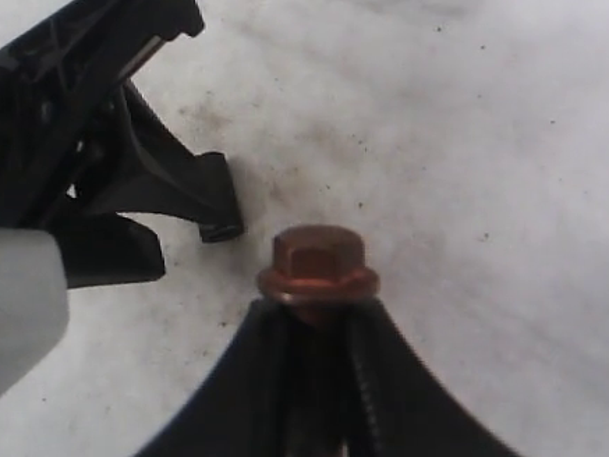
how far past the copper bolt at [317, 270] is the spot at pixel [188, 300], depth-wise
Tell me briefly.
About 18.8 centimeters.
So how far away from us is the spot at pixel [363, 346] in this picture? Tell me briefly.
9.9 centimeters, roughly.
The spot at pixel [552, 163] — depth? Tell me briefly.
The spot at pixel [552, 163] sits about 22.7 centimeters away.
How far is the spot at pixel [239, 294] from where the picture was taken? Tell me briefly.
28.1 centimeters, roughly.
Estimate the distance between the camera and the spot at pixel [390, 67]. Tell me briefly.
Approximately 25.8 centimeters.
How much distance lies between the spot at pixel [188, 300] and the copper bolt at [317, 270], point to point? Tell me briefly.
That's roughly 19.6 centimeters.
